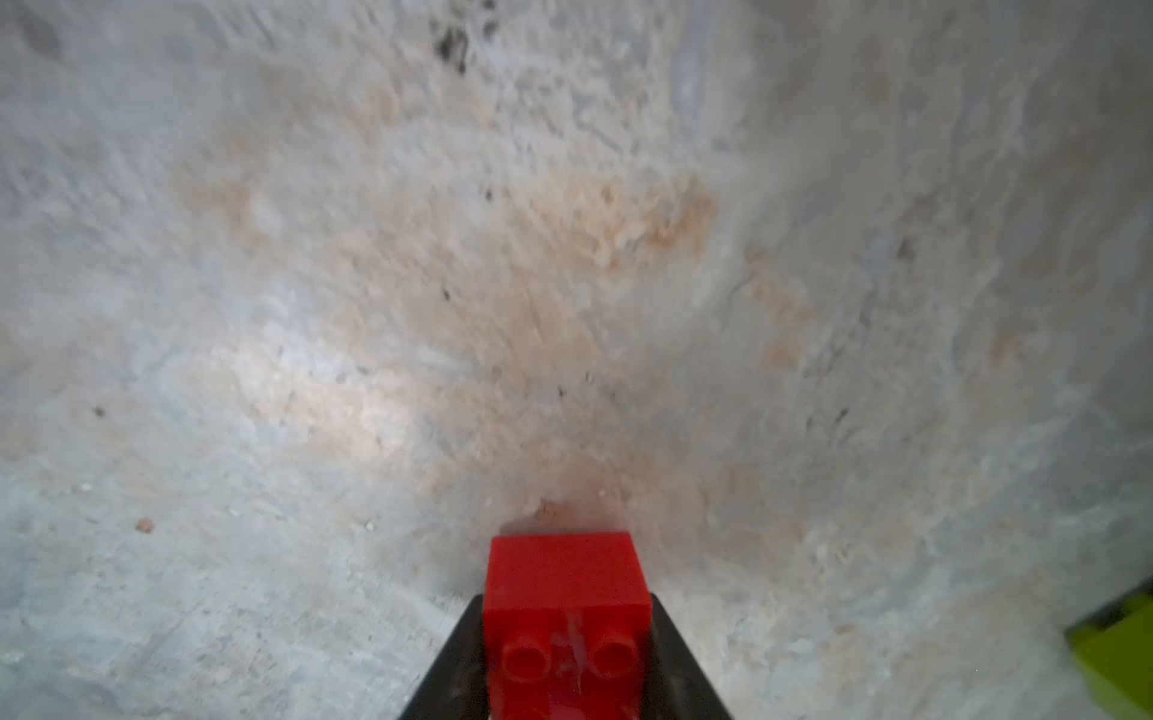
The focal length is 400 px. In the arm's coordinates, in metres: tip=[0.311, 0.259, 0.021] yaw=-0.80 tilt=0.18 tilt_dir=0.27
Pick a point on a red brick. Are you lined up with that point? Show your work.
Red brick: at (565, 617)
Spot straight below the gripper: (561, 611)
Error right in the picture ≈ 0.000 m
Error up in the picture ≈ 0.014 m
Picture right, in the arm's axes = (cos(yaw), sin(yaw)) = (cos(-0.80), sin(-0.80)) = (0.697, -0.717)
Picture up, in the arm's axes = (-sin(yaw), cos(yaw)) = (0.717, 0.697)
Move = error right * picture right + error up * picture up = 0.000 * (0.697, -0.717) + 0.014 * (0.717, 0.697) = (0.010, 0.010) m
New position = tip + move = (0.311, 0.259) + (0.010, 0.010) = (0.321, 0.269) m
Length of the move = sqrt(0.010^2 + 0.010^2) = 0.014 m
Lined up (within 0.02 m)? 0.014 < 0.02, so yes
